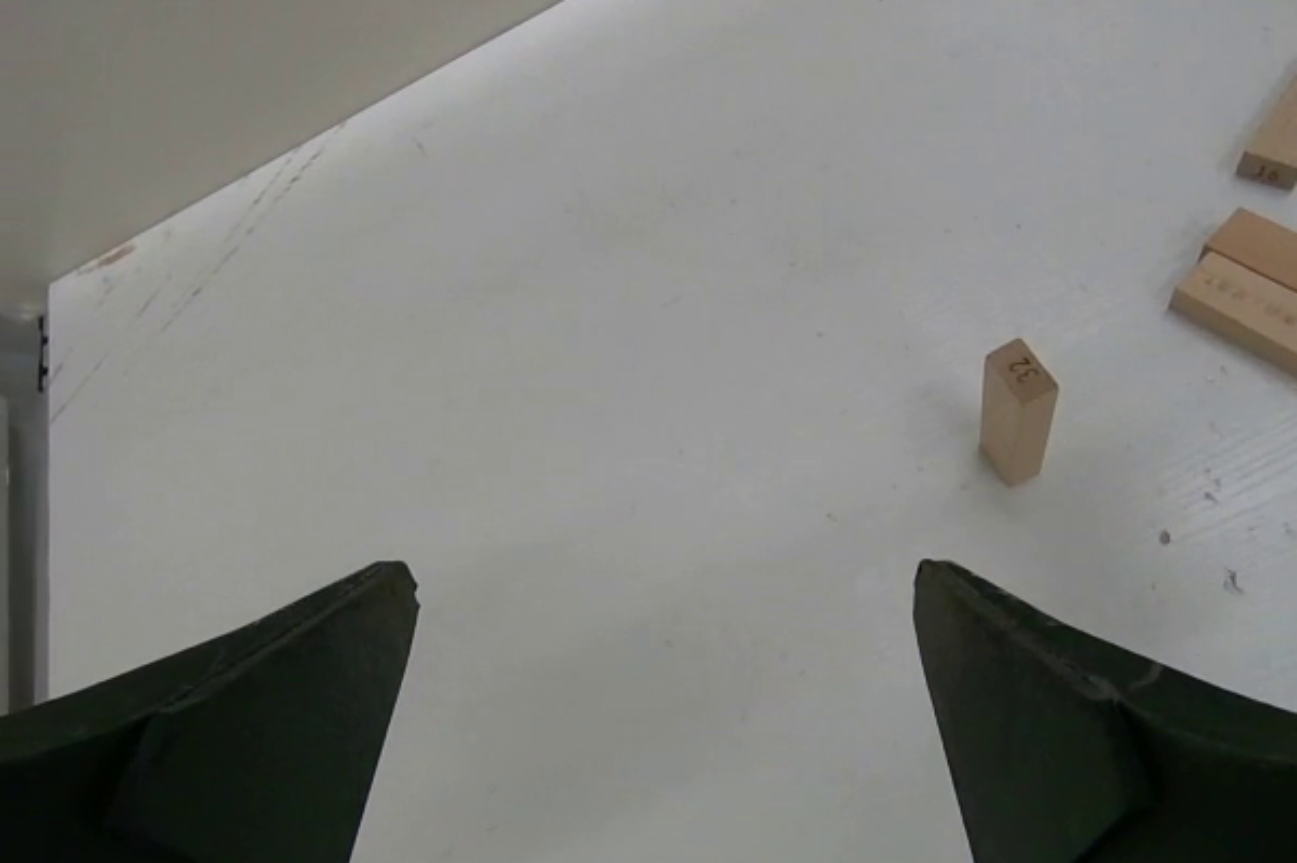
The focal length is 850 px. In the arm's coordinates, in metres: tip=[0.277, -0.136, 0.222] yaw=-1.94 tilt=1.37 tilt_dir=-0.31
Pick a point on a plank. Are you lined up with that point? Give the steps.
Plank: pixel (1224, 296)
Spot straight below the gripper: (824, 761)
Gap right in the image ≈ 0.182 m
Gap up in the image ≈ 0.171 m
Image right, in the arm's axes = (cos(yaw), sin(yaw)) = (cos(-1.94), sin(-1.94)) = (-0.361, -0.933)
Image up, in the arm's axes = (-sin(yaw), cos(yaw)) = (0.933, -0.361)
Move = gap right · image right + gap up · image up = 0.182 · (-0.361, -0.933) + 0.171 · (0.933, -0.361) = (0.094, -0.232) m
Goal = tip + move = (0.277, -0.136) + (0.094, -0.232) = (0.371, -0.368) m
Length of the move = √(0.094² + (-0.232)²) = 0.250 m
Lined up (within 0.02 m)? 0.250 ≥ 0.02, so no
